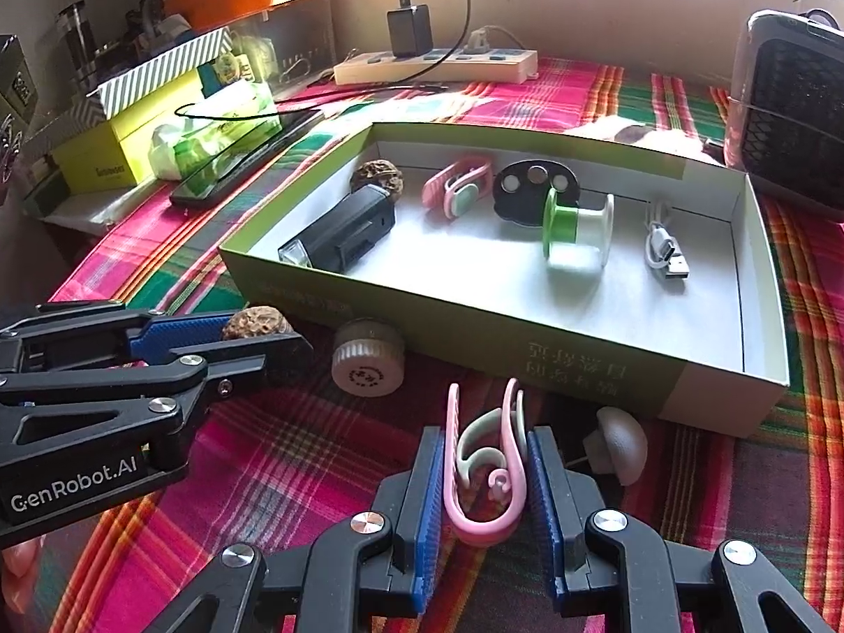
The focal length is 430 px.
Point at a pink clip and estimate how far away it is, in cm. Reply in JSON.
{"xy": [468, 179], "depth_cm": 22.8}
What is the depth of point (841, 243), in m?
0.211
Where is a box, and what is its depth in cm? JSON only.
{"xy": [623, 346], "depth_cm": 12.3}
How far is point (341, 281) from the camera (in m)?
0.151
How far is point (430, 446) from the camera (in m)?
0.108
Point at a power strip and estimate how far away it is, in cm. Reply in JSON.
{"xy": [498, 66], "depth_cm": 39.6}
